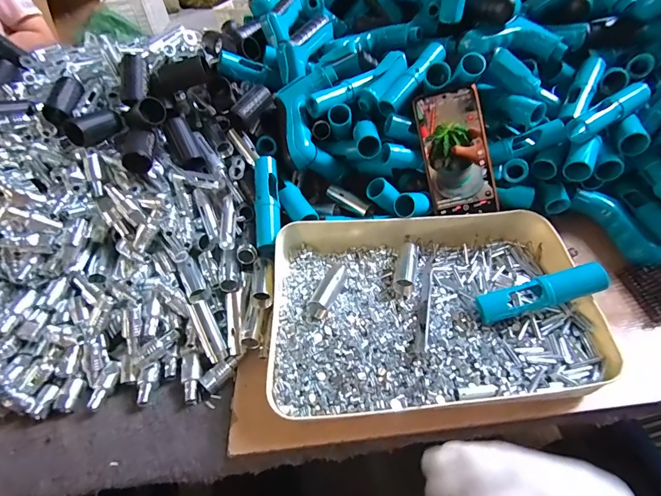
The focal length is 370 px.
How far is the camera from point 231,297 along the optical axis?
43.1 cm

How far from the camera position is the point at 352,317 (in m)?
0.387

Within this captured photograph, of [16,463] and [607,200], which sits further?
[607,200]

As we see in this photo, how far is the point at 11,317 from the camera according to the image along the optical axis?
40.6 centimetres

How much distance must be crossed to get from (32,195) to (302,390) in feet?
1.310

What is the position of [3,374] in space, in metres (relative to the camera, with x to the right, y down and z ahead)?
(-0.354, 0.137, 0.400)

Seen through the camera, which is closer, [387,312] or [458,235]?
[387,312]

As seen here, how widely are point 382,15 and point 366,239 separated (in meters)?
0.413

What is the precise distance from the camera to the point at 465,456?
0.750ft

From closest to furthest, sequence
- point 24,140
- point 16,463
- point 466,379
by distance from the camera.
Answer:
1. point 466,379
2. point 16,463
3. point 24,140

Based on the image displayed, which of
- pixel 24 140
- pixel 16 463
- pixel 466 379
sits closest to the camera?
pixel 466 379

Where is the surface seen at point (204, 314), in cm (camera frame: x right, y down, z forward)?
(-14.2, 7.4, 41.3)

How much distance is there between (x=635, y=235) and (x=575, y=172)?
0.114 meters

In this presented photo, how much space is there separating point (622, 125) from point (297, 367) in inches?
18.49

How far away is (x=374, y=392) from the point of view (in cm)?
33.4

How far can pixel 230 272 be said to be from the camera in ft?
1.440

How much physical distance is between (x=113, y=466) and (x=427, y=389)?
310 millimetres

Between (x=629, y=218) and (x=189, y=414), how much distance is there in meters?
0.577

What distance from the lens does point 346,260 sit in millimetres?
462

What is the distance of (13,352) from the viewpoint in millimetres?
416

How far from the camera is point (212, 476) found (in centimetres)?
35.4

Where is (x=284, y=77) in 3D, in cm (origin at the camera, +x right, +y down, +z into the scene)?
(-6.5, -24.1, 51.7)

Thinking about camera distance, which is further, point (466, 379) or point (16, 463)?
point (16, 463)
